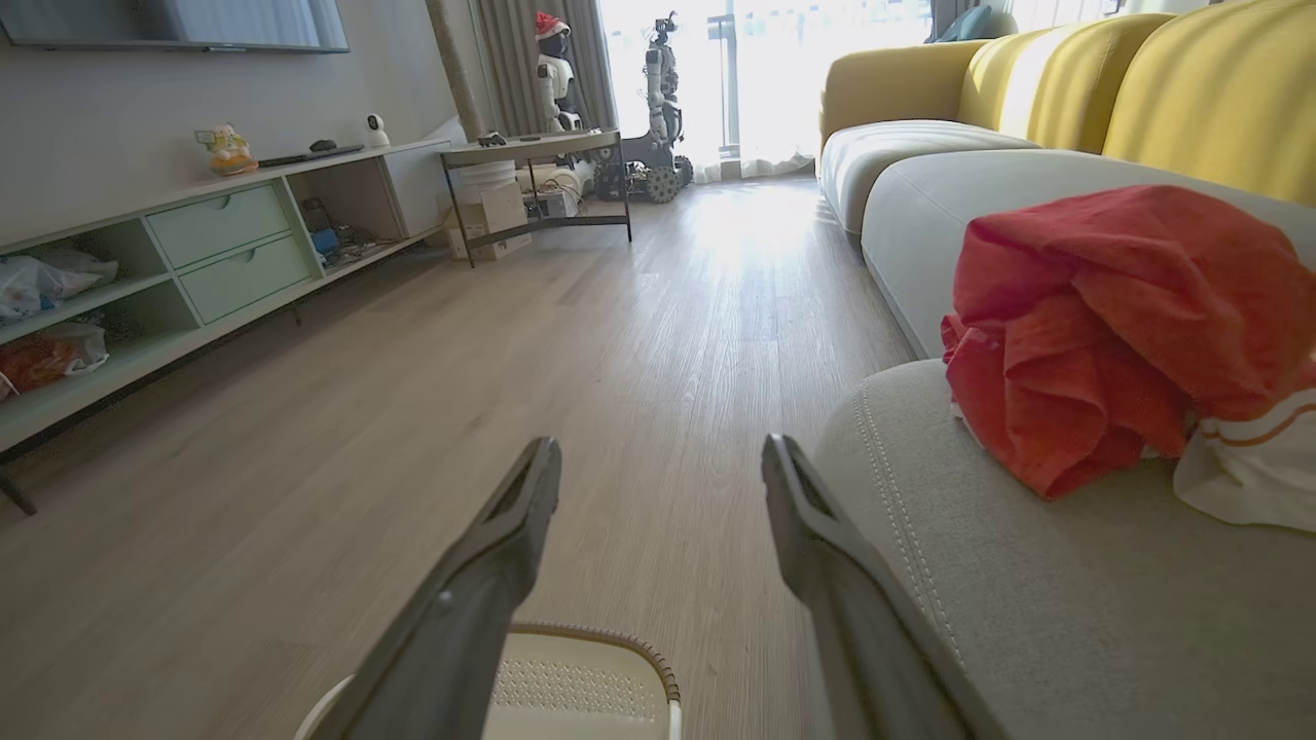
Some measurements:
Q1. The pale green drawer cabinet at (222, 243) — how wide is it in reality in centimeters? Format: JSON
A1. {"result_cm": 14}

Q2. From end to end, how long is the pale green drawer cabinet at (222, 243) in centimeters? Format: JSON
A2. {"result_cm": 34}

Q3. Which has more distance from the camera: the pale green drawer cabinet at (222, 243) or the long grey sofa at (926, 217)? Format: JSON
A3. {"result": "pale green drawer cabinet"}

